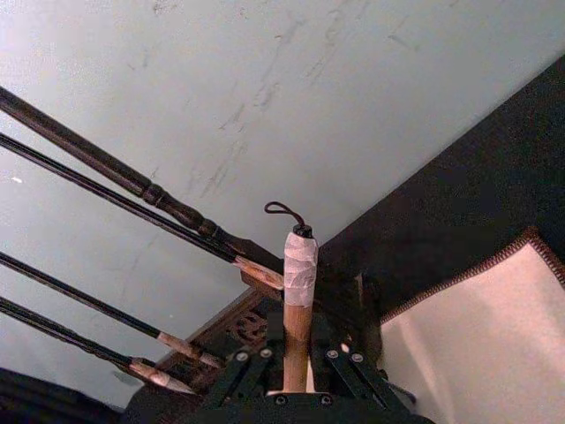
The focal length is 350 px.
Given the surface at (226,246) and the surface at (329,73), the farther one from the lens is the surface at (329,73).
A string stretched from the surface at (329,73) to the surface at (563,109) would measure 17.9 centimetres.
The distance from the camera to the surface at (432,177) comes out to 32.9 centimetres.
The distance from the camera to the surface at (215,161) comes out to 38.8 centimetres.
The camera is separated from the surface at (66,410) by 87.5 centimetres.
The surface at (563,109) sits 24.5 centimetres from the camera.
